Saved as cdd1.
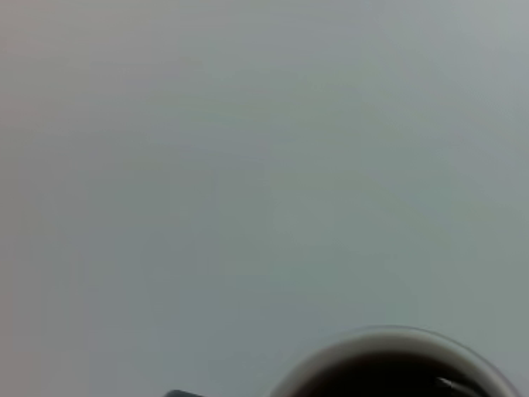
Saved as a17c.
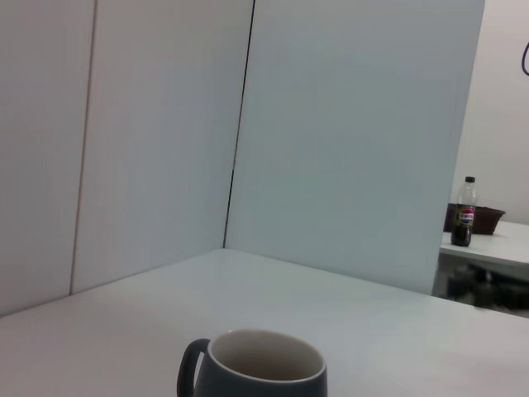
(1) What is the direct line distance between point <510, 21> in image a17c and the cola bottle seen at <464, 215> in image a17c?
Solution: 104.0cm.
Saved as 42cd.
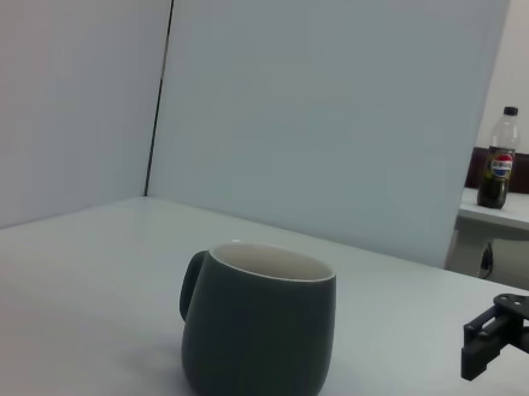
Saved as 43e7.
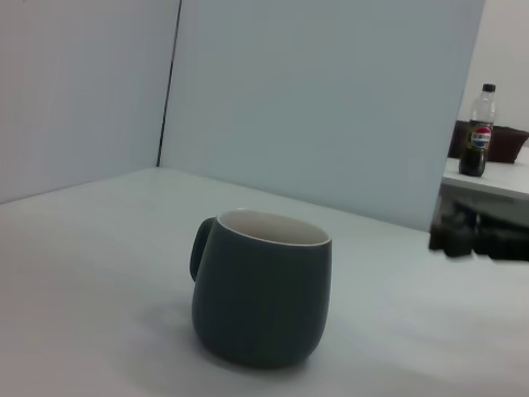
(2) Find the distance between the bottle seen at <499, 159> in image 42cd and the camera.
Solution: 170.2cm.
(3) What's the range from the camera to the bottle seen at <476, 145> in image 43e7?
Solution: 170.8cm.
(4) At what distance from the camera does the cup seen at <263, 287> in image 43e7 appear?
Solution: 42.8cm.
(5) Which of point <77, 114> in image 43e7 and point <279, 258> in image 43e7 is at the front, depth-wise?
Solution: Point <279, 258> in image 43e7.
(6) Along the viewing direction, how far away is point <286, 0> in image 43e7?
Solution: 88.4cm.
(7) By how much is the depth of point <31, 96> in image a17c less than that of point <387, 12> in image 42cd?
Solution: 31.9cm.
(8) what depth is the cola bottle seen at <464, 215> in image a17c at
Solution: 166.7cm.
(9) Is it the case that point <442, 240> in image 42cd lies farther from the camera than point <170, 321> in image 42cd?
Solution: Yep.
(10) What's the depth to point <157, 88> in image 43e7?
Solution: 92.3cm.
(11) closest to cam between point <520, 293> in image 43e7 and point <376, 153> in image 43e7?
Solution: Point <520, 293> in image 43e7.
